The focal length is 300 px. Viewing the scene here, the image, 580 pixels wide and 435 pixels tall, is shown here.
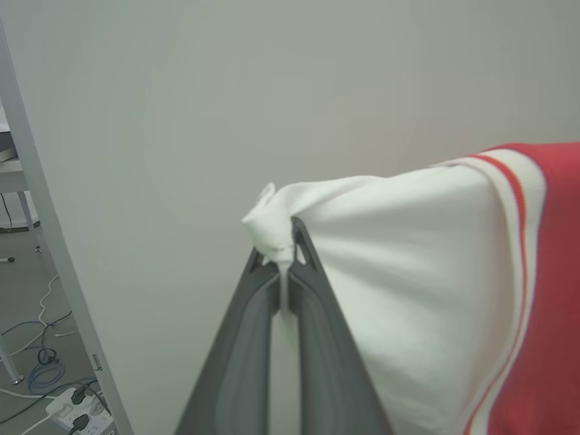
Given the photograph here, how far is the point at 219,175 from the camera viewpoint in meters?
0.343

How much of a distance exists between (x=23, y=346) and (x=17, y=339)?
76 mm

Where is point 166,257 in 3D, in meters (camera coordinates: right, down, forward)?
(-0.162, 0.053, 0.377)

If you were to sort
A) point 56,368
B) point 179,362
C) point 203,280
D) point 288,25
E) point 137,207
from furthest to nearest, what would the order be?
point 56,368 > point 179,362 > point 203,280 > point 137,207 > point 288,25

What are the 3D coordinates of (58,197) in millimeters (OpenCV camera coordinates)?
(-290, -24, 345)

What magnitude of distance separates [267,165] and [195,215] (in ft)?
0.357

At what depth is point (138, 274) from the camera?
0.386 metres

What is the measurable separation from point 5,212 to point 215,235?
8.534 feet

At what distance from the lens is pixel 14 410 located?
802 millimetres

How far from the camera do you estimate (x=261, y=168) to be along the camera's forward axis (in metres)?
0.347

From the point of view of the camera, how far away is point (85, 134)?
0.334 m

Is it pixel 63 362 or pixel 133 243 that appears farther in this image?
pixel 63 362

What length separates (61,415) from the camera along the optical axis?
2.520ft

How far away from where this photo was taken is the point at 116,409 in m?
0.470

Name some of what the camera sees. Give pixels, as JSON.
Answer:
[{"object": "white post", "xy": [32, 159]}]

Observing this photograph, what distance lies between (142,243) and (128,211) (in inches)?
1.79

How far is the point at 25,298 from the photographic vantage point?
1376 millimetres

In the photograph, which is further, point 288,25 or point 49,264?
point 49,264
